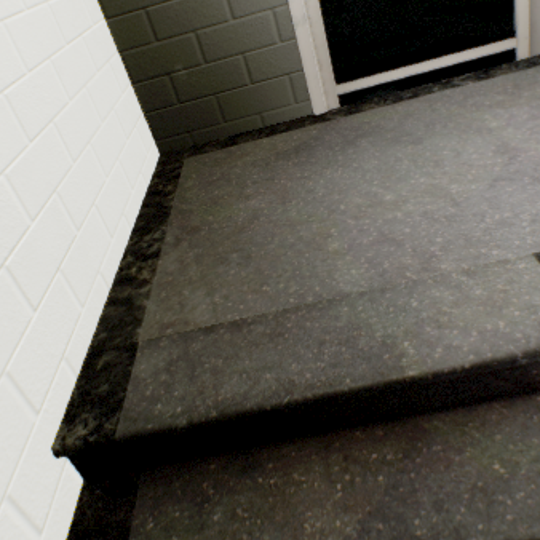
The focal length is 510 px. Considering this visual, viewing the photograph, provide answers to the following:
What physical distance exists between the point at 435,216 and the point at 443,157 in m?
0.41

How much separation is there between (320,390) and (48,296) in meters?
0.80

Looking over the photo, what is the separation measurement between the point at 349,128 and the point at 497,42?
106cm

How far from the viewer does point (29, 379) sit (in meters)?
1.32

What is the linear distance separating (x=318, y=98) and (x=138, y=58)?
957 mm

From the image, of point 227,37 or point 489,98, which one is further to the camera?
point 227,37

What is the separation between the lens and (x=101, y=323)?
5.62ft

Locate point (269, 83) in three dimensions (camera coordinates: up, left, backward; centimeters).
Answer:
(99, 0, -259)

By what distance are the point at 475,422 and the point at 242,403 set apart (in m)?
0.57

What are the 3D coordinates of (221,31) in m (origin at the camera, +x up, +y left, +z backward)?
(1.20, 0.24, -2.42)

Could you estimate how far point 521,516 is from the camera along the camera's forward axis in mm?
1124

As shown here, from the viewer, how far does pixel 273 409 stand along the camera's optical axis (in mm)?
1289

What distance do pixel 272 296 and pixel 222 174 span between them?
977 mm

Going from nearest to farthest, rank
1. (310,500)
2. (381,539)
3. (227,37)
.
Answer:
(381,539) → (310,500) → (227,37)

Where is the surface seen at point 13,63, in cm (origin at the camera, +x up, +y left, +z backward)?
(64, 79, -149)

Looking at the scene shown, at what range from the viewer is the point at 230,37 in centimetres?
244

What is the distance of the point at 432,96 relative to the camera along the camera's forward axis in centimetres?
248

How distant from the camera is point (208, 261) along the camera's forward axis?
184 centimetres

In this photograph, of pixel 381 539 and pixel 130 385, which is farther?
pixel 130 385

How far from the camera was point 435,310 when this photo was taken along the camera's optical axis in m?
1.38

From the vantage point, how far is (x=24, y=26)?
5.24 feet

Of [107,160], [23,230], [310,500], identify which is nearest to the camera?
[310,500]

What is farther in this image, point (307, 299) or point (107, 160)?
point (107, 160)
